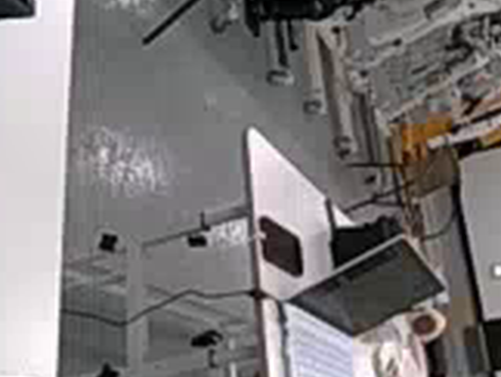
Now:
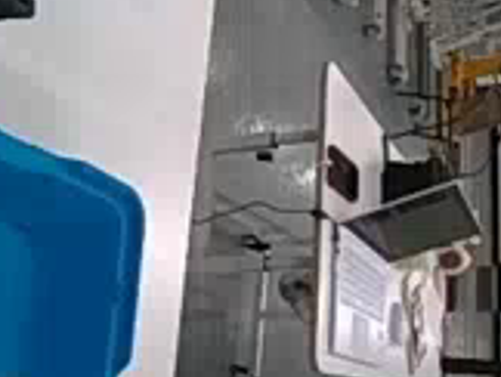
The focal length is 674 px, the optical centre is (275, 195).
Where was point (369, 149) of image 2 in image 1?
[311, 218]
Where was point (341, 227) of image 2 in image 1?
[287, 304]
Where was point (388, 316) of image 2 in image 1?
out of view
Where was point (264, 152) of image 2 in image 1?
[196, 236]
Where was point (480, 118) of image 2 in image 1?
[435, 178]
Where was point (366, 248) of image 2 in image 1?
[321, 325]
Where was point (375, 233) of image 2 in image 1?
[331, 306]
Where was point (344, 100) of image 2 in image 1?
[271, 168]
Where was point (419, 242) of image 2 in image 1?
[383, 309]
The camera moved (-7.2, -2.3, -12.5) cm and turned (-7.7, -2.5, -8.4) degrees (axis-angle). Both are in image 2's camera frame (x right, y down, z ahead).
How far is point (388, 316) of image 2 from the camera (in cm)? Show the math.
Same point in image 1: out of view, so can't triangulate
Depth ≈ 156.7 cm
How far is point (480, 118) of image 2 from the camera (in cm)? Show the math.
Same point in image 1: (435, 178)
Lens distortion: small
Without the rotation = (435, 178) rotated by (7.7, 2.5, 8.4) degrees = (476, 113)
Parallax in y = 113 - 118 = -5 px, too small to triangulate
Depth ≈ 438.8 cm
